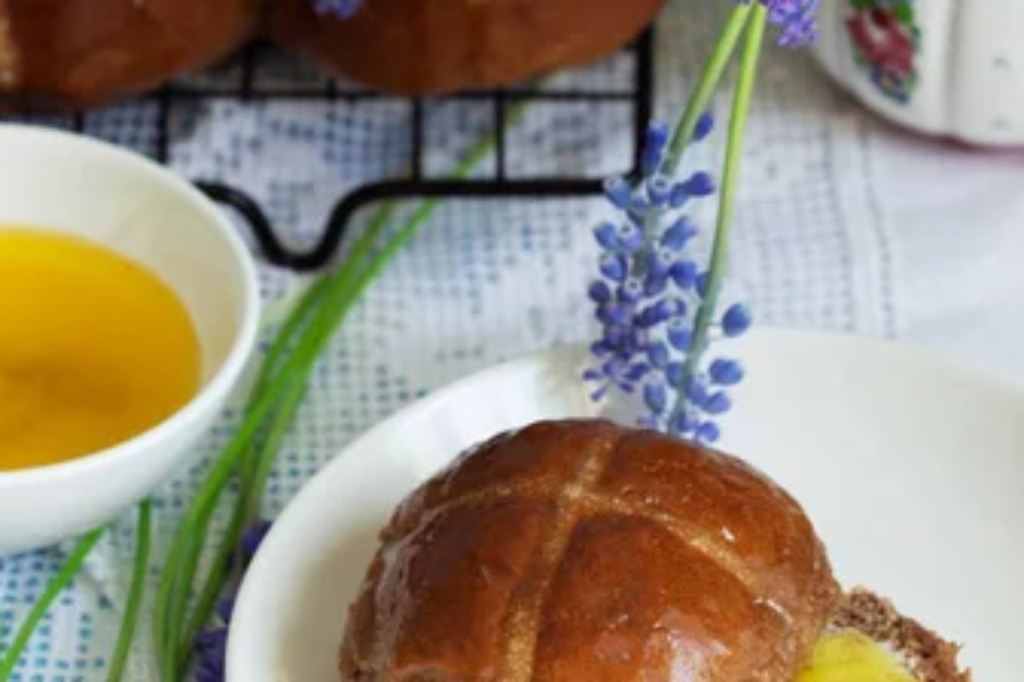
How long is the lavender sprig near (662, 299) in reality in millimetres?
Answer: Roughly 50 millimeters
Determine whether the lavender sprig near (662, 299) is narrower than 50 millimeters. Return a boolean.
Answer: True
What's the depth of the glazed bun top near (586, 610) in this frame in millimetres?
Answer: Roughly 603 millimeters
I'm wondering how far the glazed bun top near (586, 610) is from the lavender sprig near (662, 299). [millimetres]
Answer: Roughly 74 millimeters
